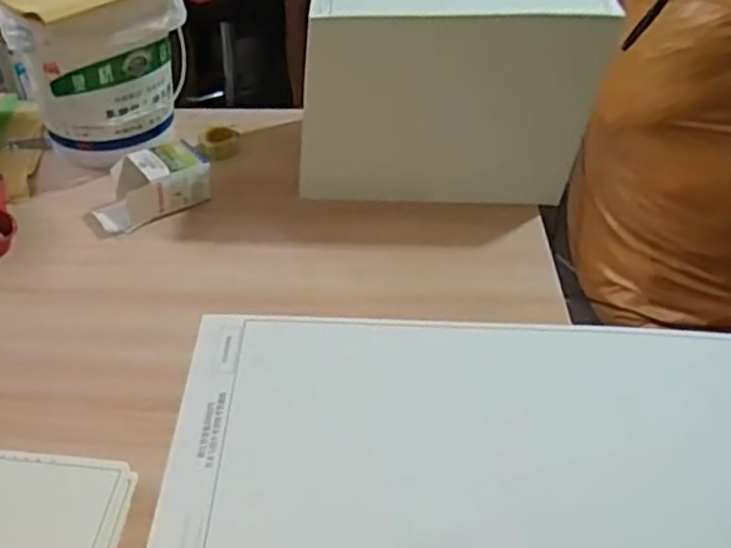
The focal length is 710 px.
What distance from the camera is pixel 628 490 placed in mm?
453

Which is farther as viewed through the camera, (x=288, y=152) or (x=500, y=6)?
(x=288, y=152)

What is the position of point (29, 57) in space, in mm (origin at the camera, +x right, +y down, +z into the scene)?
(-495, -313, 1035)

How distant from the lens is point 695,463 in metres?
0.446

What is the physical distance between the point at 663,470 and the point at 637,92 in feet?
4.613

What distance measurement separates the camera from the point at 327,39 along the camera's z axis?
94.6 cm

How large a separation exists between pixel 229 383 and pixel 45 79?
0.800 m

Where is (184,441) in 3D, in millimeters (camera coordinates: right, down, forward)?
(-108, 100, 398)

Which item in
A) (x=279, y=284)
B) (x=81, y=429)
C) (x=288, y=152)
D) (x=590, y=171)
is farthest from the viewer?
(x=590, y=171)

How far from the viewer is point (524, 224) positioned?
1.034 m

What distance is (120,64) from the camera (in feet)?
3.416

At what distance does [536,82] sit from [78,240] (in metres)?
0.620

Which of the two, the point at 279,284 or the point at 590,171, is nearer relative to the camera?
the point at 279,284

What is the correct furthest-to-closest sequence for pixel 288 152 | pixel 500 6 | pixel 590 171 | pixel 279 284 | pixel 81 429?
1. pixel 590 171
2. pixel 288 152
3. pixel 500 6
4. pixel 279 284
5. pixel 81 429

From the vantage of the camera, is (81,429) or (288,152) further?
(288,152)

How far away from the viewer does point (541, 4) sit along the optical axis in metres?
1.021

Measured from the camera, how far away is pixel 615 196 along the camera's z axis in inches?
74.27

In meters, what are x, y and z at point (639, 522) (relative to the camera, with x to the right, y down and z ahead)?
(0.163, 0.153, 0.441)

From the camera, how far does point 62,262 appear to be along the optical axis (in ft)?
3.039

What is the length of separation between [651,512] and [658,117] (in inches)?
55.47

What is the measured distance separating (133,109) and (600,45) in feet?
2.109

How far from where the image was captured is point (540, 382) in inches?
19.05

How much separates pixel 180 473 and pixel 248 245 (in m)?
0.618
